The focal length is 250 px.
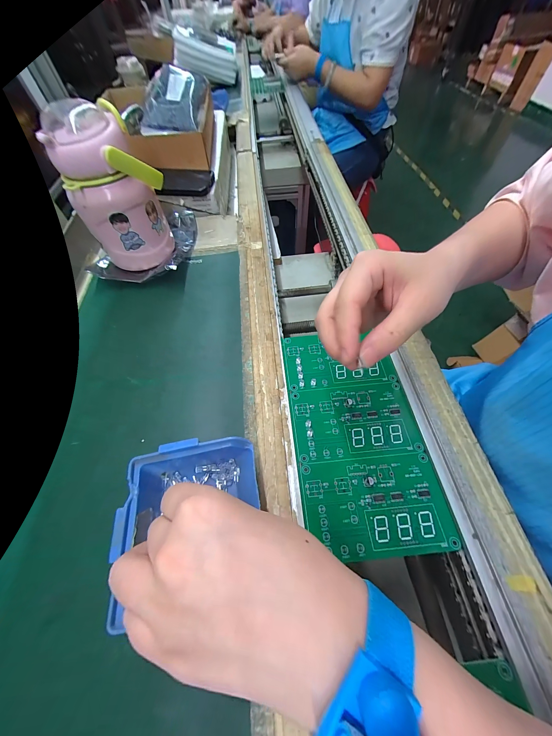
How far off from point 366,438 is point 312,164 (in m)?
0.630

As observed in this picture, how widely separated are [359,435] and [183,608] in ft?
0.642

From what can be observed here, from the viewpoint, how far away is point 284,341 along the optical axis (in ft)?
1.039

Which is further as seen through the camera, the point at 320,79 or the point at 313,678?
the point at 320,79

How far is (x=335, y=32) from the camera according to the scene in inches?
29.67

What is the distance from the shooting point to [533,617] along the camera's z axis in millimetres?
173

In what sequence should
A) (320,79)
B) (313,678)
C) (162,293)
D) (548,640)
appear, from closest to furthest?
1. (313,678)
2. (548,640)
3. (162,293)
4. (320,79)

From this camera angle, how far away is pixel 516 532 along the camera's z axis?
19.8cm

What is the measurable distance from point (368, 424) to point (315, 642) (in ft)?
0.614

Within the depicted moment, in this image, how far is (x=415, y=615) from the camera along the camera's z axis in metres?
0.240

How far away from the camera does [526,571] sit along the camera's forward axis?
186 millimetres

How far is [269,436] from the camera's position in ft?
0.803

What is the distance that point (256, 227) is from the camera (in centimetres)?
43.3

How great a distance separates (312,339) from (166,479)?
0.222 metres

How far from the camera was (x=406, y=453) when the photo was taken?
24.2cm

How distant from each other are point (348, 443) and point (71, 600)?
25.2 centimetres

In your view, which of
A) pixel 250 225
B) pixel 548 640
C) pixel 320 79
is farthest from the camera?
pixel 320 79

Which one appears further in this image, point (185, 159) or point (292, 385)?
point (185, 159)

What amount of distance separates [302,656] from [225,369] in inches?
9.04

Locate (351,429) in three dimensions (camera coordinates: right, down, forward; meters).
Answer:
(0.078, 0.063, 0.255)

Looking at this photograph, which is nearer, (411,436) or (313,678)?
(313,678)

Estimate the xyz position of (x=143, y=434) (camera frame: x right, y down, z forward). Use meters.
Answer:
(-0.134, 0.068, 0.251)

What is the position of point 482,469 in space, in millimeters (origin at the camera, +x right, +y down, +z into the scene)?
(184, 90, 221)
